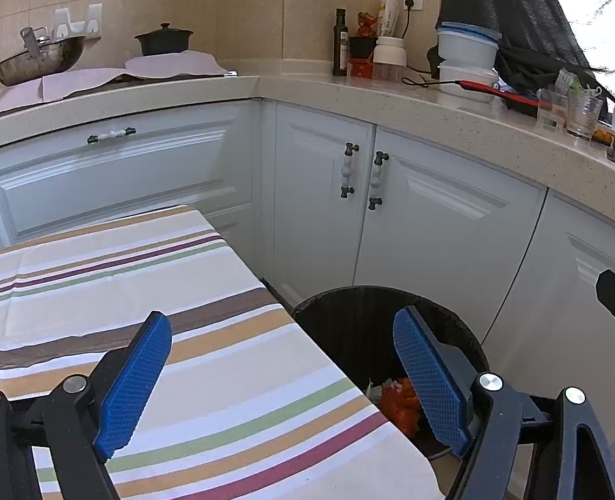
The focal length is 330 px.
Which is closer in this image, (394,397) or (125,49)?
(394,397)

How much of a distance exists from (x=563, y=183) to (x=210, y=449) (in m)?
0.47

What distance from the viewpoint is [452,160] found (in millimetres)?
488

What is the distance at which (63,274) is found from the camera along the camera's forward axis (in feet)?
1.08

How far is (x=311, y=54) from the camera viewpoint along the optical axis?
0.92 m

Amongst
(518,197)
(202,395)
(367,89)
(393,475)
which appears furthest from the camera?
(367,89)

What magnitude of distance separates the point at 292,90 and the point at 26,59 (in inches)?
28.14

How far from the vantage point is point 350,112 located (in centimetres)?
59.7

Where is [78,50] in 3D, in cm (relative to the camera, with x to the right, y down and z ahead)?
(-65.1, -56.6, 64.9)

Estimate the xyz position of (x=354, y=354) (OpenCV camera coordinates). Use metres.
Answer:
(0.074, 0.163, 0.494)

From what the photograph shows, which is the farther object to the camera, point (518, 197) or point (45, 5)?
point (45, 5)

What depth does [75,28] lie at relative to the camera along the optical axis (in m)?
0.73

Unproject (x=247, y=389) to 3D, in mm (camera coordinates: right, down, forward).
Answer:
(-45, 109, 239)

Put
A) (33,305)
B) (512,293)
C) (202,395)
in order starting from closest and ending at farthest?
(202,395), (33,305), (512,293)

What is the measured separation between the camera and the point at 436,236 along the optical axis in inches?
22.16

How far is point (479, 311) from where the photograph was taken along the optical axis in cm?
52.9

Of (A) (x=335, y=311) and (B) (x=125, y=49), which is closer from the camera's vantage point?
(A) (x=335, y=311)

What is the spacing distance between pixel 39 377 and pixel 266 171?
0.81 m

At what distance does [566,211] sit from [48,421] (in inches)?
20.94

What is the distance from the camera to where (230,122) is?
0.81 meters

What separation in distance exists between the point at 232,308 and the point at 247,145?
672 mm

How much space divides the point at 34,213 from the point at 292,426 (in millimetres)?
757

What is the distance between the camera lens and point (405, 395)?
447mm
